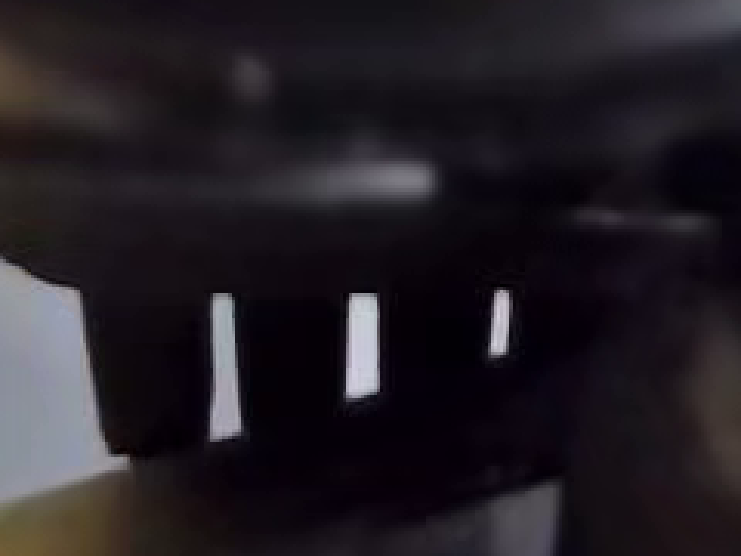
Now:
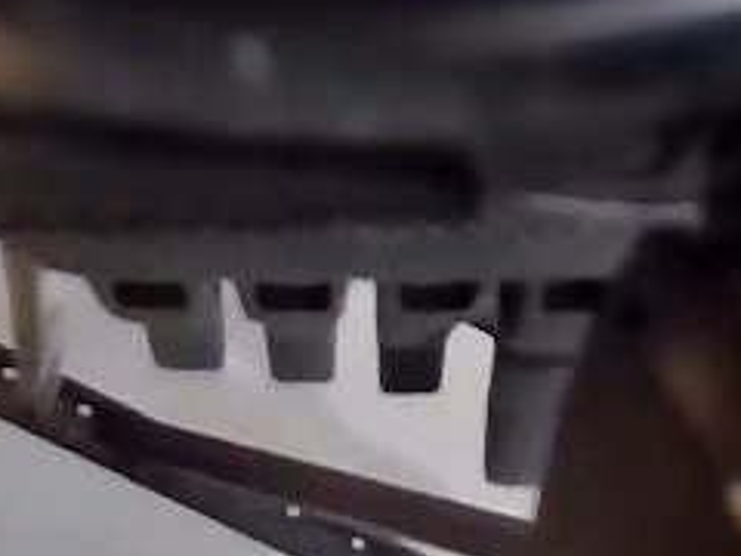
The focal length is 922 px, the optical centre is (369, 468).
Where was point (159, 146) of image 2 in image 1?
on the gripper
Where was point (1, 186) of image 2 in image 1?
on the gripper
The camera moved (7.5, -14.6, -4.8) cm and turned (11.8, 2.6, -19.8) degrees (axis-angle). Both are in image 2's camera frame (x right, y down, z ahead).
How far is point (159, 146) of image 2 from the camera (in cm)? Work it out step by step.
Same point in image 1: it moves with the camera, so can't triangulate
Estimated depth ≈ 5.3 cm
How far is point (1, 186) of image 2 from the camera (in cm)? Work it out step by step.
Same point in image 1: it moves with the camera, so can't triangulate
Estimated depth ≈ 5.9 cm
